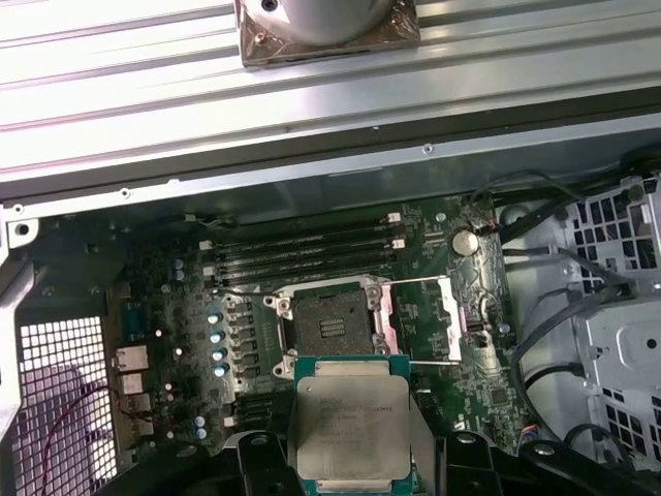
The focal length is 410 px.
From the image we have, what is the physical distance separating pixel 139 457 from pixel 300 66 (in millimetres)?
345

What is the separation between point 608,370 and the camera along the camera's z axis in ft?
0.785

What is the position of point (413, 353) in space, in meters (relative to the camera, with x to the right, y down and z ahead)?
(0.067, 0.080, 0.322)

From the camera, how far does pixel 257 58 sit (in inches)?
14.06

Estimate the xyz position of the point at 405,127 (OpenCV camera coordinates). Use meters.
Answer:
(0.035, -0.056, 0.183)

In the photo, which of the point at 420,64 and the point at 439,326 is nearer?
the point at 439,326

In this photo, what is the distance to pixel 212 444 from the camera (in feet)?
1.040

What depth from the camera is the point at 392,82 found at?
360mm

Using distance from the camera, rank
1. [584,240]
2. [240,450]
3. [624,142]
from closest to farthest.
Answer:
1. [240,450]
2. [624,142]
3. [584,240]

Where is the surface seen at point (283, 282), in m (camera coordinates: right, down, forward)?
(-0.035, 0.024, 0.328)

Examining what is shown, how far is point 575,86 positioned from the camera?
350 millimetres

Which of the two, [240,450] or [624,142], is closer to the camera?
[240,450]

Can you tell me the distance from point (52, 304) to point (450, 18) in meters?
0.385

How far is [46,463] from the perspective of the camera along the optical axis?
22.3cm

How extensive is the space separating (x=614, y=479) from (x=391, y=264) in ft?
0.791

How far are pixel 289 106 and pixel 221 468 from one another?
319 mm

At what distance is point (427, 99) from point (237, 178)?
237mm

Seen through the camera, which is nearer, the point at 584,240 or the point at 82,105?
the point at 584,240

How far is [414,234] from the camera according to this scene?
329 millimetres

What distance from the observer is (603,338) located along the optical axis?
9.47 inches

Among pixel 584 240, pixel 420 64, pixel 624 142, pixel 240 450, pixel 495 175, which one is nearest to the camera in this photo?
pixel 240 450

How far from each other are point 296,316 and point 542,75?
295 millimetres

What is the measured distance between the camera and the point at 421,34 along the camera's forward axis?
36.3cm
